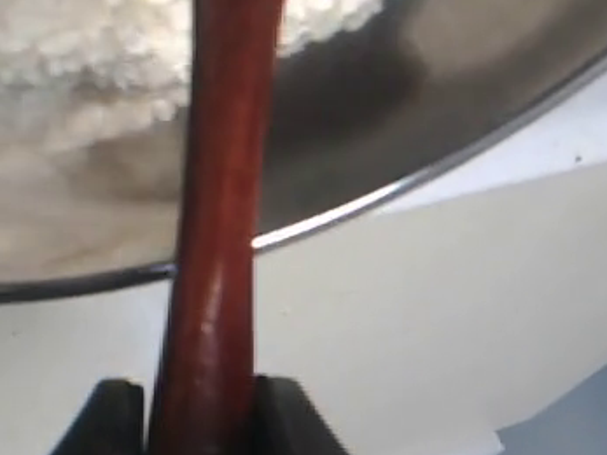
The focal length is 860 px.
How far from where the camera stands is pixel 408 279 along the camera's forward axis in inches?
14.12

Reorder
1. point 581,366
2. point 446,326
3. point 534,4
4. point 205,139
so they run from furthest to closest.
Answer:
point 581,366
point 446,326
point 534,4
point 205,139

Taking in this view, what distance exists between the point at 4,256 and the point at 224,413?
3.5cm

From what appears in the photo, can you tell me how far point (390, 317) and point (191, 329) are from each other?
0.298 m

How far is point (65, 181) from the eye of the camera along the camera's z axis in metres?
0.119

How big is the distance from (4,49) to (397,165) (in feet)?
0.186

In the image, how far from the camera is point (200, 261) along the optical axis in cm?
9.9

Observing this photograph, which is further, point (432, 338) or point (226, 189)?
point (432, 338)

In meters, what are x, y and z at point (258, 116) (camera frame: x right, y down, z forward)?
(-0.005, -0.012, 0.096)

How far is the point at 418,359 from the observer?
46.8cm

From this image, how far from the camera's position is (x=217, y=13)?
9.1cm

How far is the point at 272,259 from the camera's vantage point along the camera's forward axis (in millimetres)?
292

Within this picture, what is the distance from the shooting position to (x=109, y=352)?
0.994ft

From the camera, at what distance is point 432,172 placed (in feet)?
0.410

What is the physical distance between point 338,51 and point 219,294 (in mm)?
49

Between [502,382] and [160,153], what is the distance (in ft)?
1.649

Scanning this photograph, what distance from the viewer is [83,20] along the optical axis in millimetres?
108

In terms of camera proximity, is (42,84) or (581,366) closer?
(42,84)

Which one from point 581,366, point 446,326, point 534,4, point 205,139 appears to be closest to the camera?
point 205,139

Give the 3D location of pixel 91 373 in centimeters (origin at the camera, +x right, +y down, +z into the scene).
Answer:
(-7.8, 5.4, 31.3)

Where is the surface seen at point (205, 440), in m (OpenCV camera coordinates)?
(-0.012, 0.026, 0.104)

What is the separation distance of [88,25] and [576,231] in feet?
1.043

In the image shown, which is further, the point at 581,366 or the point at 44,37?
the point at 581,366
